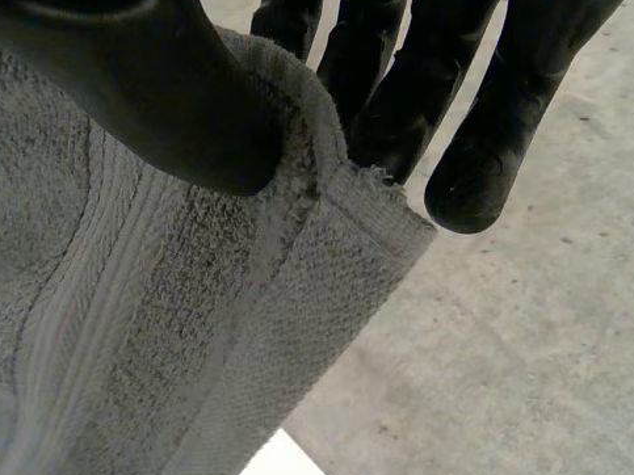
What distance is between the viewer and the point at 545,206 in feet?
2.073

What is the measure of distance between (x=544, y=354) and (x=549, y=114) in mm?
292

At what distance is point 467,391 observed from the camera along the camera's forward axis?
66.5 centimetres

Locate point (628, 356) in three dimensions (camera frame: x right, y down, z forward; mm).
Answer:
(365, 139, 613)

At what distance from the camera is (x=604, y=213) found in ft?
2.016

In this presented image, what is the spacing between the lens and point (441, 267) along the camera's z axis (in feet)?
2.191

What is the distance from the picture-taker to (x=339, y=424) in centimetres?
71.1

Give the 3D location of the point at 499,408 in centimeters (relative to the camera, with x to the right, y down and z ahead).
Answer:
(22.9, 21.5, 65.5)

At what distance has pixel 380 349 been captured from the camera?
693 millimetres

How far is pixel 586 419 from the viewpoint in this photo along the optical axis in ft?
2.061

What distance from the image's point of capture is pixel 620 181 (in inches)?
23.96

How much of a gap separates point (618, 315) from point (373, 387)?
12.26 inches

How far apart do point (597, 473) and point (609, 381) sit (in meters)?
0.113

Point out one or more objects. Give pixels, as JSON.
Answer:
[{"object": "towel", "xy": [125, 344]}]

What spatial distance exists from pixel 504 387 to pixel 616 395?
124 millimetres
